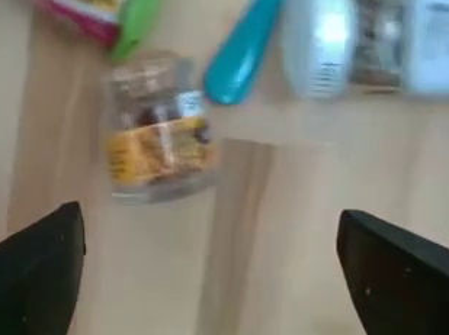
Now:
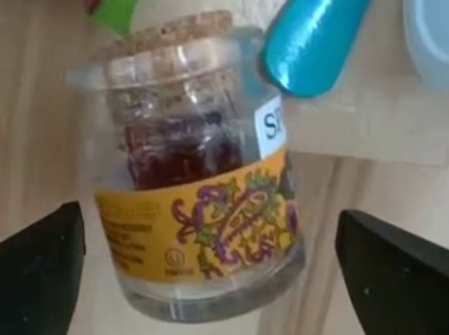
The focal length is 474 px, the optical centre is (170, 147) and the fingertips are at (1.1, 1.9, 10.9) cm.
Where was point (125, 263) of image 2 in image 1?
[116, 174]
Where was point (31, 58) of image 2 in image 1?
[76, 86]
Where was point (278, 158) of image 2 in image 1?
[193, 119]
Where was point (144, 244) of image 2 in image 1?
[125, 160]
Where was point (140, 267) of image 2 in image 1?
[123, 174]
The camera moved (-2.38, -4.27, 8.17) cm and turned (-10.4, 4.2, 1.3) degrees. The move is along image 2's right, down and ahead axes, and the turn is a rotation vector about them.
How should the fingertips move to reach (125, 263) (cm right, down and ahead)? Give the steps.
In image 1: (116, 174)
Lens distortion: small
With the camera's turn undone = (116, 174) rotated by (10.4, -4.2, -1.3) degrees = (80, 89)
Shift in y = 89 - 263 = -174 px
Pixels from centre = 89 - 147 = -58 px
Depth = (focal length * move down - pixels from centre * move ahead) / shift = (474 * (-4.27) - (-58) * 8.17) / (-174) = (-2023.98 - (-473.86)) / (-174) = -1550.12 / (-174) = 8.9 cm
Right of the camera = (x - centre x) * depth / focal length = (125 - 170) * 8.9 / 474 = -0.8 cm
Down from the camera = (y - centre y) * depth / focal length = (263 - 147) * 8.9 / 474 = 2.2 cm
From the fingertips = (right, down, depth) - fingertips = (-0.8, 2.2, 8.9) - (1.1, 1.9, 10.9) = (-1.9, 0.3, -2.0) cm
Would the fingertips close on that exact spot? yes
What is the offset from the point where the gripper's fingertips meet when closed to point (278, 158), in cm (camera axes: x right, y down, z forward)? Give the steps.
In image 1: (193, 119)
Lens distortion: small
With the camera's turn undone = (193, 119) rotated by (10.4, -4.2, -1.3) degrees = (157, 31)
Shift in y = 31 - 158 = -127 px
Pixels from centre = 31 - 147 = -116 px
Depth = (focal length * move down - pixels from centre * move ahead) / shift = (474 * (-4.27) - (-116) * 8.17) / (-127) = (-2023.98 - (-947.72)) / (-127) = -1076.26 / (-127) = 8.5 cm
Right of the camera = (x - centre x) * depth / focal length = (278 - 170) * 8.5 / 474 = 1.9 cm
Down from the camera = (y - centre y) * depth / focal length = (158 - 147) * 8.5 / 474 = 0.2 cm
From the fingertips = (right, down, depth) - fingertips = (1.9, 0.2, 8.5) - (1.1, 1.9, 10.9) = (0.8, -1.7, -2.4) cm
Would the fingertips close on that exact spot? no
